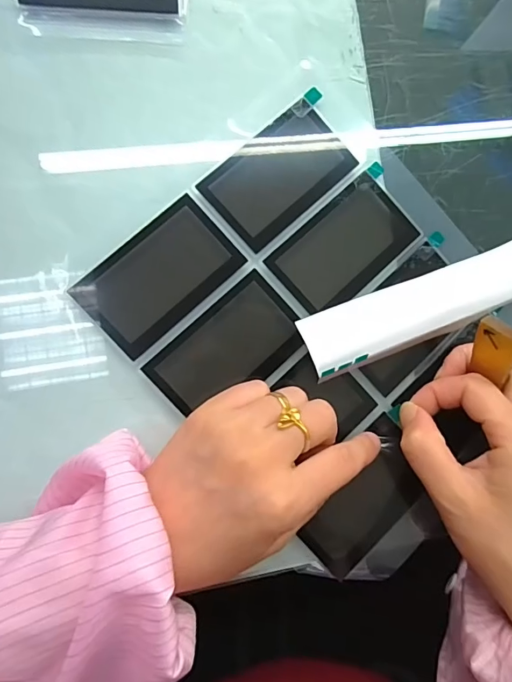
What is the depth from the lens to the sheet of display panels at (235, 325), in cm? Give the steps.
Opposite edges: (148, 222), (412, 508)
True span parallel to the image plane ~ 22.9 cm
Span in pixels = sqrt((412 - 148)**2 + (508 - 222)**2) = 389 px
Focal length ~ 430 px
Distance = focal length * true span / span in pixels = 430 * 22.9 / 389 = 25.3 cm
